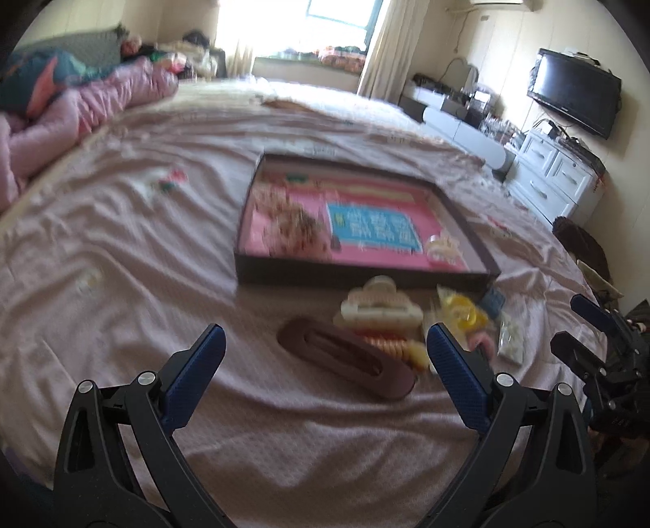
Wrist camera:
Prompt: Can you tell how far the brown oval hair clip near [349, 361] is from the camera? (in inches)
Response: That's 6.3 inches.

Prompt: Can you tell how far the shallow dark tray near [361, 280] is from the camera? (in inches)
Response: That's 8.7 inches.

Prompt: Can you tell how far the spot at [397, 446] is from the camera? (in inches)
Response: That's 5.1 inches.

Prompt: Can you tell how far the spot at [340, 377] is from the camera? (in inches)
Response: That's 6.4 inches.

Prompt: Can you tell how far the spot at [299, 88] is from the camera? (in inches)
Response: That's 50.6 inches.

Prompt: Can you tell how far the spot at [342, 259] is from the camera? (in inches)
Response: That's 10.3 inches.

